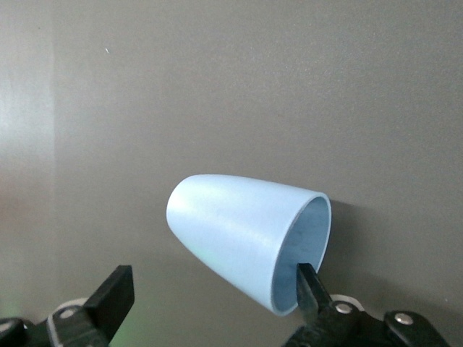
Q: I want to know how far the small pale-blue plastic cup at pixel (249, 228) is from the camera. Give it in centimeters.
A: 14.5
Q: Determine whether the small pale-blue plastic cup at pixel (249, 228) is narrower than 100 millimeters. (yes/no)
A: Yes.
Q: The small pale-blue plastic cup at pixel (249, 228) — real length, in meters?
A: 0.109
